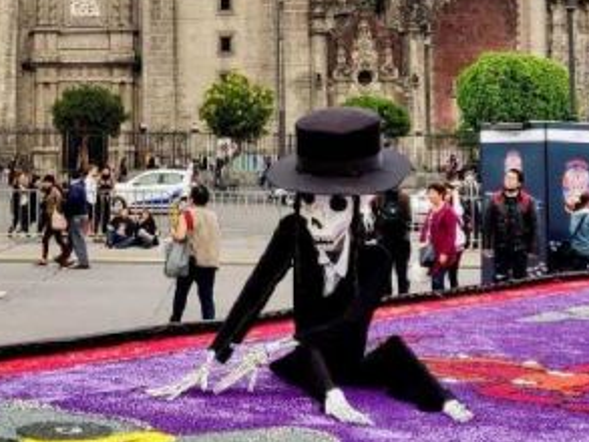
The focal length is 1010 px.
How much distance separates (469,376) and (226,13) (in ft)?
114

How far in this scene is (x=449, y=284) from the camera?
13058mm

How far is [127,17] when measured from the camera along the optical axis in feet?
133

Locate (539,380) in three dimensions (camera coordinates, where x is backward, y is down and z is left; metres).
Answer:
(-6.75, 1.01, -1.55)

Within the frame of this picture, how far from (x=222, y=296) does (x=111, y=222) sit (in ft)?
23.9

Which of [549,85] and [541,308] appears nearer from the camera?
[541,308]

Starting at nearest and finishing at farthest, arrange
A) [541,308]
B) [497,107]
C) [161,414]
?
[161,414] < [541,308] < [497,107]

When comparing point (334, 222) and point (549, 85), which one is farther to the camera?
point (549, 85)

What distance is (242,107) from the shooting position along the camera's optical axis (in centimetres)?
3617

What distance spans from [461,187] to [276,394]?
53.4 ft

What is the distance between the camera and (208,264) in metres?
9.78

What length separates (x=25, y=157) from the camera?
3722 centimetres

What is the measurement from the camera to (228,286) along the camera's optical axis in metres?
13.9

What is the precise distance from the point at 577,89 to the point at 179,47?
16559mm

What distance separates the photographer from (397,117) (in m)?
38.6

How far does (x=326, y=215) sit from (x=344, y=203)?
0.42 feet

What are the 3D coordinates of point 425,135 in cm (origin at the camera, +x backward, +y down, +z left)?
(-4094, -344, -515)

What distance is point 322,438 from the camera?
201 inches

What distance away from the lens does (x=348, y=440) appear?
5105mm

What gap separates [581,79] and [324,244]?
40.1m

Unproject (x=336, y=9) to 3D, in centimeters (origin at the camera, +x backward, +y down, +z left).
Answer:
(-4662, -981, -193)

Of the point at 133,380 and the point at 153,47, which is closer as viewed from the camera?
the point at 133,380

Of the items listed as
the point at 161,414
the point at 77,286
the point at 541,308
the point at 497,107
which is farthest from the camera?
the point at 497,107
